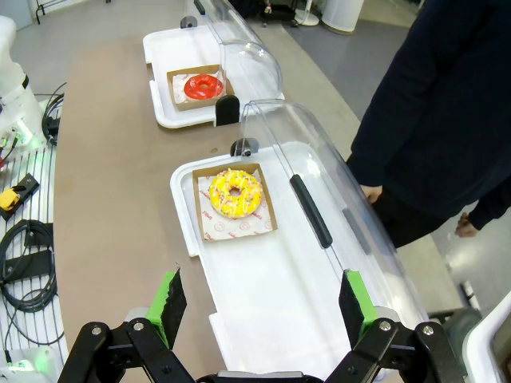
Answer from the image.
| farther one between the yellow donut at (x=233, y=207) and the red-glazed donut at (x=203, y=87) | The red-glazed donut |
| the red-glazed donut at (x=203, y=87) width estimate | 92 millimetres |
| the yellow donut at (x=233, y=207) width, estimated | 93 millimetres |
| the yellow donut at (x=233, y=207) distance from the red-glazed donut at (x=203, y=87) | 325 millimetres |
